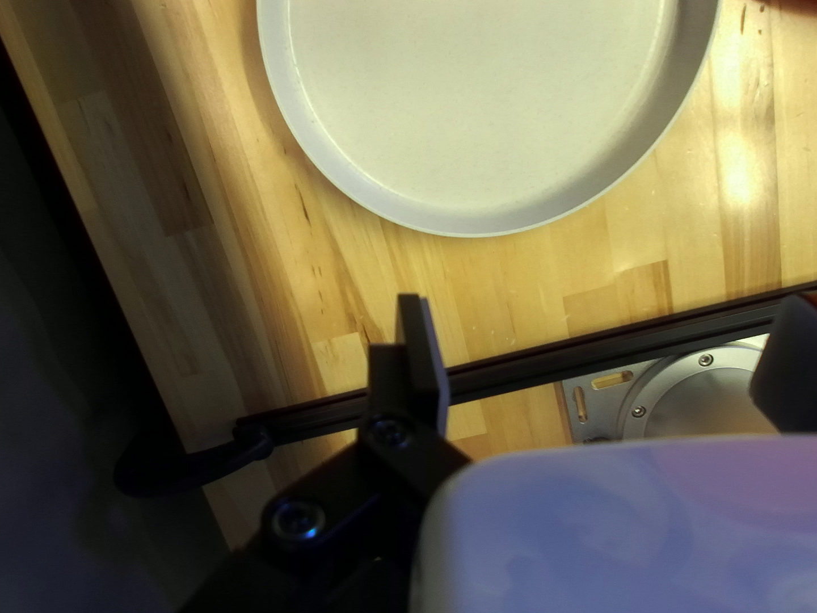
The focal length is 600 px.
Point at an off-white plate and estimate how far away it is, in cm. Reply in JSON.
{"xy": [476, 109], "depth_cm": 36.1}
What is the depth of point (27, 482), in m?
0.420
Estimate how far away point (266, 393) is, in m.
0.440
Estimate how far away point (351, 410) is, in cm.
43.2
